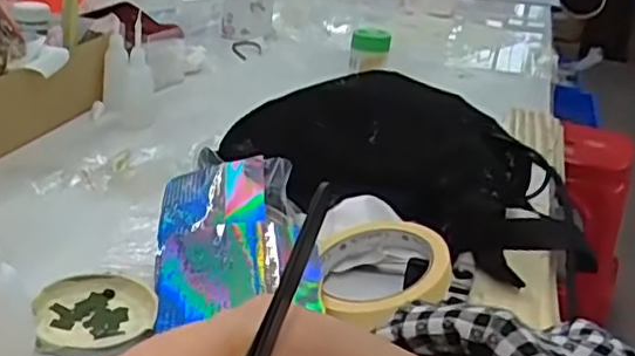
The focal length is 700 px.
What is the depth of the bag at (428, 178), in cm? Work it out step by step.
Edges: (231, 127), (596, 268)
Actual size ≈ 34.0 cm
Apparent size = sqrt((596 - 231)^2 + (268 - 127)^2) = 391 px
Depth = focal length * actual size / apparent size = 700 * 34.0 / 391 = 60.9 cm
